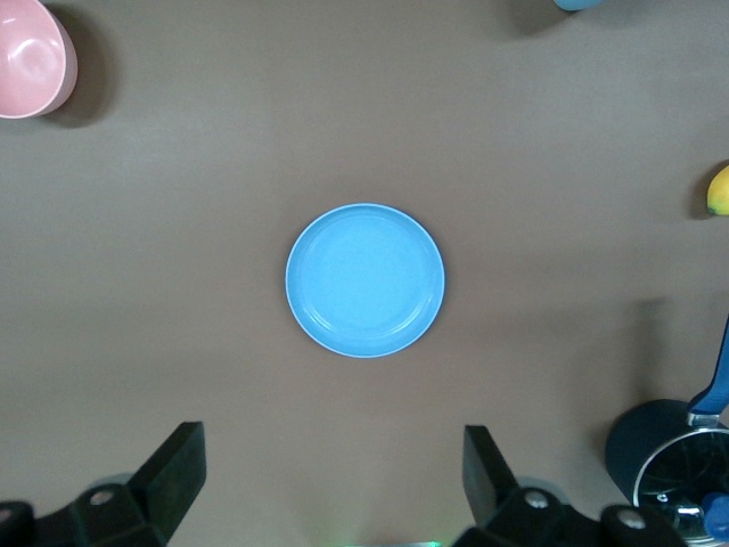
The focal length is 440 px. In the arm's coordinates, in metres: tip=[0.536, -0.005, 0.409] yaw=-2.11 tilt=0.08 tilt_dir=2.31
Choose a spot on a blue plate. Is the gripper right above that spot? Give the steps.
Blue plate: pixel (366, 276)
Where the gripper would land: (363, 260)
Error right in the image ≈ 0.003 m
Error up in the image ≈ -0.021 m
Image right, in the arm's axes = (cos(yaw), sin(yaw)) = (cos(-2.11), sin(-2.11)) = (-0.513, -0.858)
Image up, in the arm's axes = (-sin(yaw), cos(yaw)) = (0.858, -0.513)
Move = error right × image right + error up × image up = 0.003 × (-0.513, -0.858) + (-0.021) × (0.858, -0.513) = (-0.020, 0.008) m
Target = tip + move = (0.536, -0.005) + (-0.020, 0.008) = (0.516, 0.003) m
Length of the move = √((-0.020)² + 0.008²) = 0.022 m
Lined up (within 0.02 m)? 0.022 ≥ 0.02, so no
